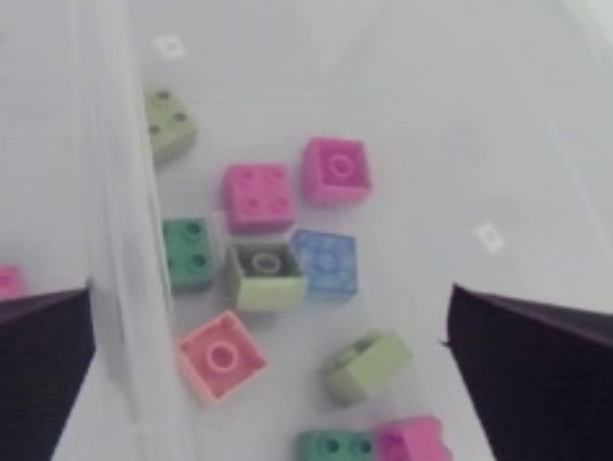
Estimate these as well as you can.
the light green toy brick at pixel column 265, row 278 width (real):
0.04 m.
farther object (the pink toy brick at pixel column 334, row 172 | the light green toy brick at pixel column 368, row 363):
The pink toy brick.
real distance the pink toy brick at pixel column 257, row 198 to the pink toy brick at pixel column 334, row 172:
0.05 m.
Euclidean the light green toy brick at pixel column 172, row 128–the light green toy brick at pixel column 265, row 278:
0.09 m.
